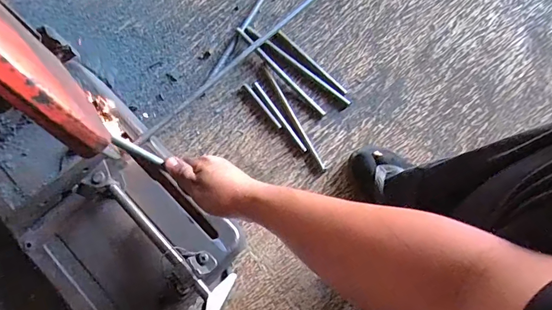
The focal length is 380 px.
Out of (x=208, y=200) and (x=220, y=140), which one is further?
(x=220, y=140)

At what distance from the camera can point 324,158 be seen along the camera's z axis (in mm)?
693

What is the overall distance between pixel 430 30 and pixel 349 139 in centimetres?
29.7

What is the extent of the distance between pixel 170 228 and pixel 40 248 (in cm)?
19.9

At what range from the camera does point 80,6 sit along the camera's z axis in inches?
30.43

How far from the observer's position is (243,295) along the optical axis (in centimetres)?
62.3

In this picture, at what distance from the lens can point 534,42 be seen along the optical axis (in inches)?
30.31

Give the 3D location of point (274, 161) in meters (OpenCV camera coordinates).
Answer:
(-0.002, 0.011, 0.691)

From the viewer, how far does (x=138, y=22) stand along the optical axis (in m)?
0.77

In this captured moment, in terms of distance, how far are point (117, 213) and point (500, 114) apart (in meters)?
0.71

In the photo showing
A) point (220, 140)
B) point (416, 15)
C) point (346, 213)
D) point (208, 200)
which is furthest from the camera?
point (416, 15)

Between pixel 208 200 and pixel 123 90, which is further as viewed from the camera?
pixel 123 90

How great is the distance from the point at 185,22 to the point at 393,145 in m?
0.48

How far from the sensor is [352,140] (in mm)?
706

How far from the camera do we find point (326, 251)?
334 millimetres

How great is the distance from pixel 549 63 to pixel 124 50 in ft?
2.79

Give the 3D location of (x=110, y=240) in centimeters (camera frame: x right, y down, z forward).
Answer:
(-25.5, 13.1, 57.8)

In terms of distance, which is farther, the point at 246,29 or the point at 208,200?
the point at 246,29

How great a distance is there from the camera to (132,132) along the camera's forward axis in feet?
2.04

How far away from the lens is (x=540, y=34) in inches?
30.80

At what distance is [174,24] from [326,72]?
1.075ft

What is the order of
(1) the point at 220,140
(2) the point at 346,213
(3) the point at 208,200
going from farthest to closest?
(1) the point at 220,140 → (3) the point at 208,200 → (2) the point at 346,213

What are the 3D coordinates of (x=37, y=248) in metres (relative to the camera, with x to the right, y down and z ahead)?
(-0.365, 0.144, 0.576)
